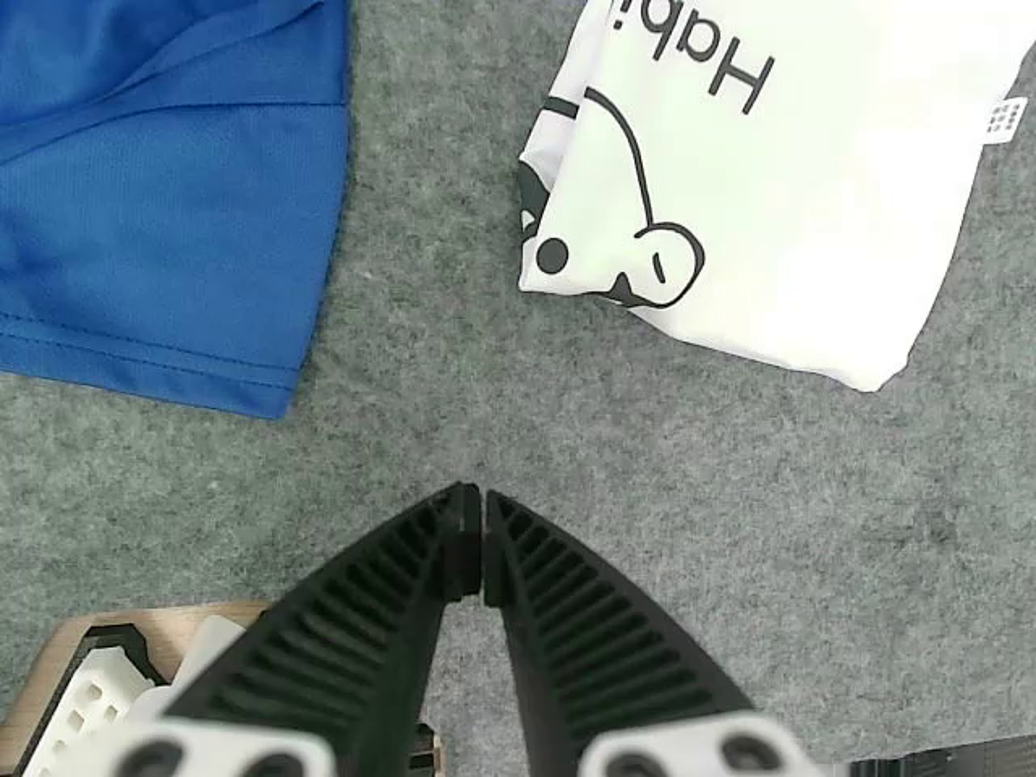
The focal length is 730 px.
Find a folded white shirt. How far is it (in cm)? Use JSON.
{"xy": [793, 178], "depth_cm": 23.3}
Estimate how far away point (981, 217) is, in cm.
28.1
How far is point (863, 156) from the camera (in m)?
0.23
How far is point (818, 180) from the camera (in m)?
0.23
